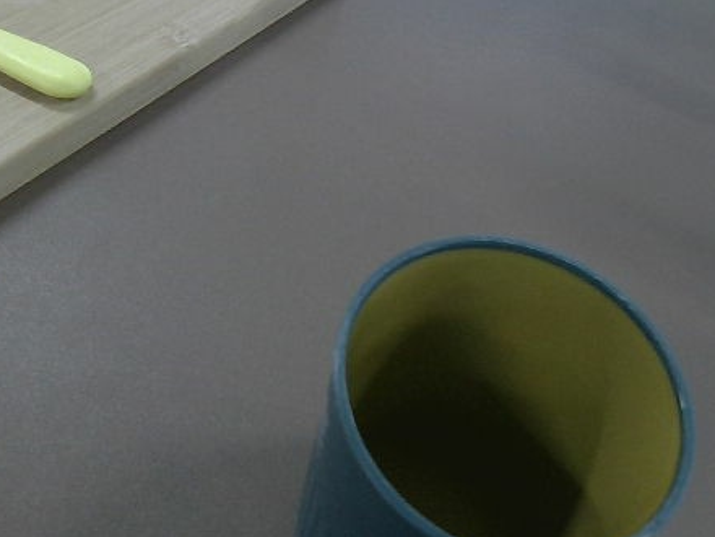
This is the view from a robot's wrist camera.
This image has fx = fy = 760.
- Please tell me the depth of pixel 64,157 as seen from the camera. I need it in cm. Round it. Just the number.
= 31
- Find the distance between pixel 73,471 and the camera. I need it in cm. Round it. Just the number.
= 23
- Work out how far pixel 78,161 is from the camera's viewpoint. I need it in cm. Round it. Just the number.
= 31
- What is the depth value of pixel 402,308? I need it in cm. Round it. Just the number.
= 19
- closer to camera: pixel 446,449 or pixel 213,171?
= pixel 446,449
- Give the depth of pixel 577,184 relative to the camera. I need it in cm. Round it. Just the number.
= 36
